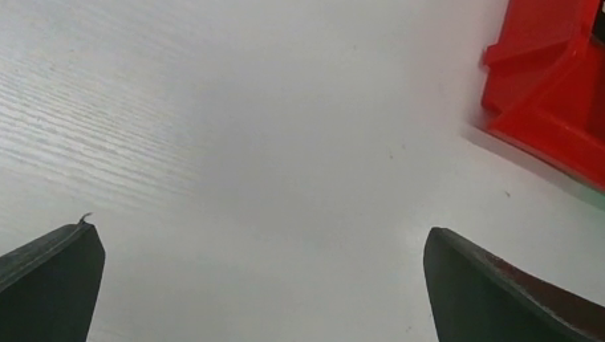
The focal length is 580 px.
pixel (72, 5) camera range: 11.0 inches
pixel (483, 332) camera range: 4.2 inches
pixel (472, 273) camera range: 4.4 inches
